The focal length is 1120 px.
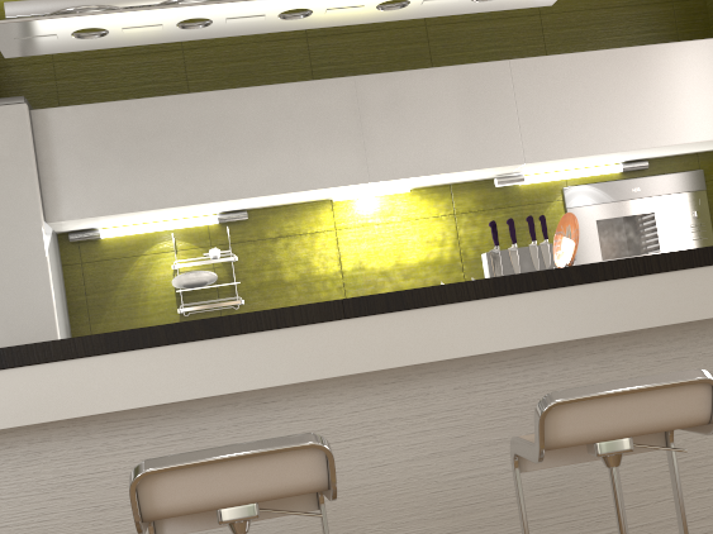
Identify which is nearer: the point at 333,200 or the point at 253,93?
the point at 253,93

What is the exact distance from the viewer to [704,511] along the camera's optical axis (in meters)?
3.19

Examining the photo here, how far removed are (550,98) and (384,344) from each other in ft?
6.67

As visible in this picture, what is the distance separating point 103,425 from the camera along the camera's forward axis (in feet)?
9.78

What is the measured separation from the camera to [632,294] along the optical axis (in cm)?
300

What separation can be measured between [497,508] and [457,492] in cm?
12

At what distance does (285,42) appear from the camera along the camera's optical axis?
15.7 ft

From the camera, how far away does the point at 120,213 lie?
430cm

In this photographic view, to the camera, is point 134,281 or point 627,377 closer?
point 627,377

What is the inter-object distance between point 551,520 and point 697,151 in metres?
2.39

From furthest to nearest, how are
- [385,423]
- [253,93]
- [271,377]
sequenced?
[253,93] → [385,423] → [271,377]

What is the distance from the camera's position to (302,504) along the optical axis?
2597 millimetres

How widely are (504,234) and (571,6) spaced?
107cm

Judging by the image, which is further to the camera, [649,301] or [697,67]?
[697,67]

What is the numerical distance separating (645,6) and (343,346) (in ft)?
9.43

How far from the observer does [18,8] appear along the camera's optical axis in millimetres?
3122

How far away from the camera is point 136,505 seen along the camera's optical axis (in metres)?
2.17

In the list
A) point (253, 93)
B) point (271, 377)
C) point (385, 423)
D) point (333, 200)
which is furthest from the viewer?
point (333, 200)

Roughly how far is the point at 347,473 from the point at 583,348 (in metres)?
0.76

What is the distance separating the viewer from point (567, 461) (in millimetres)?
2702

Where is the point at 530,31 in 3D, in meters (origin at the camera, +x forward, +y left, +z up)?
(4.94, -0.77, 1.04)

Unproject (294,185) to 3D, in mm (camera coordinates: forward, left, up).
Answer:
(4396, 240, 318)

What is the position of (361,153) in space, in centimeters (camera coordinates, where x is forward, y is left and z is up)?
(445, -2, 45)
